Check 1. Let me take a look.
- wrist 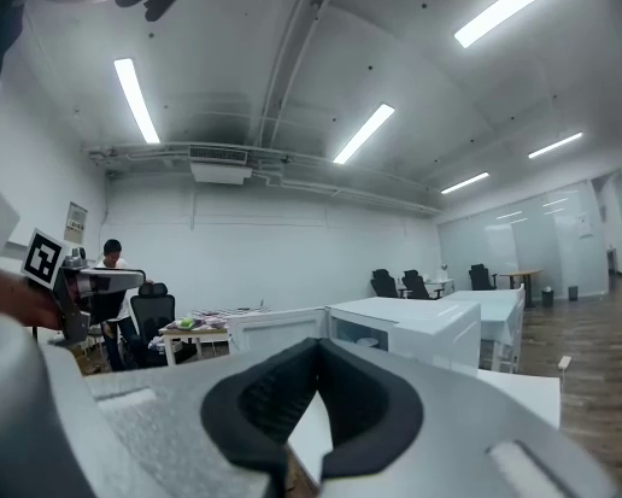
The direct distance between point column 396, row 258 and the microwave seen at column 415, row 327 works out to 486 centimetres.
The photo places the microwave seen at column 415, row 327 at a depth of 34 centimetres.
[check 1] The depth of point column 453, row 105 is 223 centimetres.
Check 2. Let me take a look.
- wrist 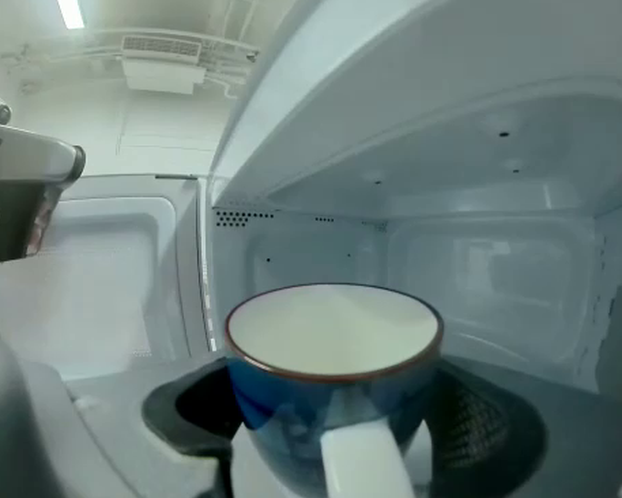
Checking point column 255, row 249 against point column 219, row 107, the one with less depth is point column 255, row 249.
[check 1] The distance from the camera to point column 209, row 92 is 187 centimetres.
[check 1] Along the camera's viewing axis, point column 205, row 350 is 269 centimetres out.
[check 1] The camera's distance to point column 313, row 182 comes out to 333 centimetres.
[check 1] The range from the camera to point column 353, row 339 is 71 centimetres.
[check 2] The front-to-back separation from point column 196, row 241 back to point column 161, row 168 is 219 centimetres.
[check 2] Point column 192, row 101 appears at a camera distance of 245 centimetres.
